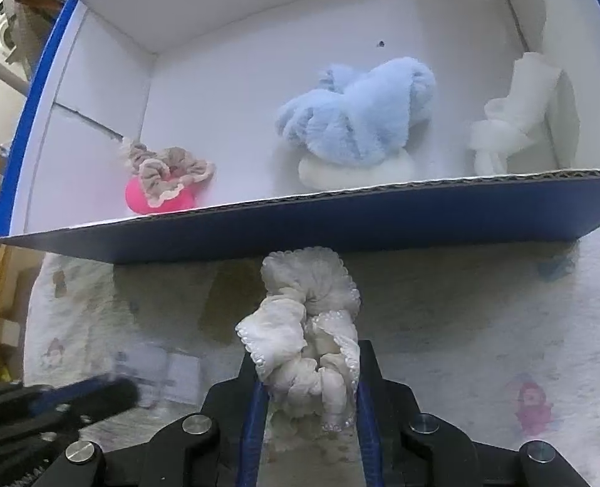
the white scrunchie located at (308, 322) z distance from camera: 4.6 inches
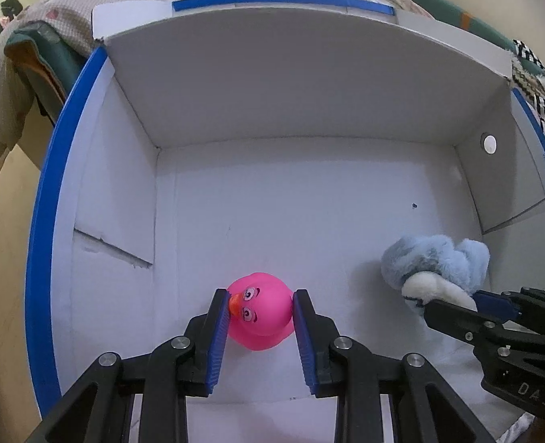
the pink rubber duck located at (260, 311) z distance from camera: 4.4 inches
